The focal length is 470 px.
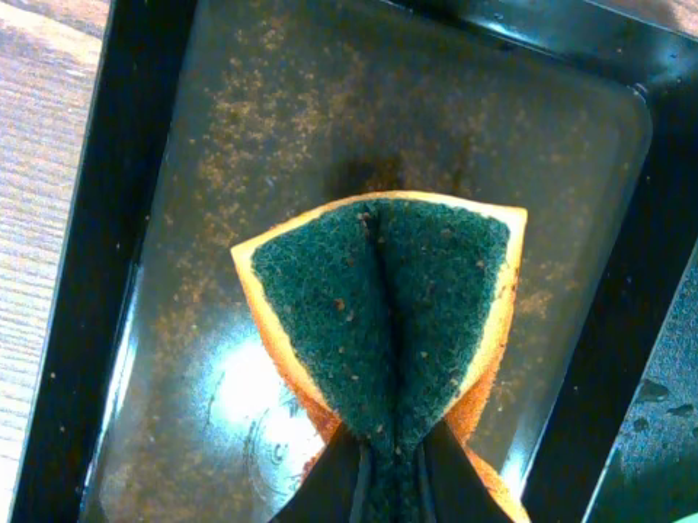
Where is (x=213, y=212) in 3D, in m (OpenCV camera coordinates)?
(-0.050, -0.018, 0.180)

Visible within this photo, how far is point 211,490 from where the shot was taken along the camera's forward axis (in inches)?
7.81

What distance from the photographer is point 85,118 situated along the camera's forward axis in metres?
0.18

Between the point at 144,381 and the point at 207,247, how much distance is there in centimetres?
5.9

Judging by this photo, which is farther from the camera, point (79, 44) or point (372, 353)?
point (79, 44)

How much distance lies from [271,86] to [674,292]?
15.4 centimetres

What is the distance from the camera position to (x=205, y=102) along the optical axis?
17.4cm

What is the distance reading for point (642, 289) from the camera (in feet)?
0.52

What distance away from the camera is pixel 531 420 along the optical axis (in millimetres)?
189

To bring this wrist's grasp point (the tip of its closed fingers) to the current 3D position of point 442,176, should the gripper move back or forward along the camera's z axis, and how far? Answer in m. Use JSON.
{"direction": "forward", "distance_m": 0.081}

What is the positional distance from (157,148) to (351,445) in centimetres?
13.7

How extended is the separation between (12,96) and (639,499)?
0.30 metres

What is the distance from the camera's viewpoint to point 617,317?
0.17 meters

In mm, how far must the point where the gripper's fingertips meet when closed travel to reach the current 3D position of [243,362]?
106

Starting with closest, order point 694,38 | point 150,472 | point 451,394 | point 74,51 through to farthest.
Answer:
point 451,394, point 694,38, point 74,51, point 150,472

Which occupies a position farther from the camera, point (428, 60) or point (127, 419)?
point (127, 419)

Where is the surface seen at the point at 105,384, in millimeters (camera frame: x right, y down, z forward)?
(-92, 47, 187)

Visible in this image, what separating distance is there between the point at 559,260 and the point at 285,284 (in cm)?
13.2

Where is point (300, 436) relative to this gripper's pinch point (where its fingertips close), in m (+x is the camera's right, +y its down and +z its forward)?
(-0.027, 0.037, 0.099)

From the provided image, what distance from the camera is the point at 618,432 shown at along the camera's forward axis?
0.496ft

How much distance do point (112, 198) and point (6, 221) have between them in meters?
0.06

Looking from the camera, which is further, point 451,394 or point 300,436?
point 300,436

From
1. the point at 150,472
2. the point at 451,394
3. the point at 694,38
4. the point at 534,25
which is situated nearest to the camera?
the point at 451,394

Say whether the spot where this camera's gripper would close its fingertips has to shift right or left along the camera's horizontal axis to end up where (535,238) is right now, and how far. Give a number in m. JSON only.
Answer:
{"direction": "right", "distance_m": 0.065}

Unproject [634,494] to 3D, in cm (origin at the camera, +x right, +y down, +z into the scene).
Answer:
(12.6, 10.4, 19.6)

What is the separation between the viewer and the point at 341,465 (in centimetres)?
6.8

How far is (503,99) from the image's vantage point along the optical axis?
171mm
